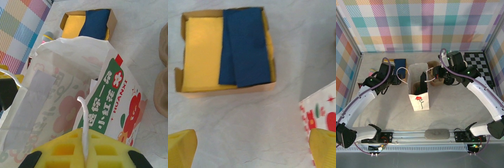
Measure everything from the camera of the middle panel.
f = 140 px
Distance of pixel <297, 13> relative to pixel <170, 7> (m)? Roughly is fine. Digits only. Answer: 0.39
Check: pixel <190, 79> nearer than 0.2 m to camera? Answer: No.
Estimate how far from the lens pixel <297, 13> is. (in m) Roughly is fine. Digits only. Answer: 0.41
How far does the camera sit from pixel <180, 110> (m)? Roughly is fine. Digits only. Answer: 0.32
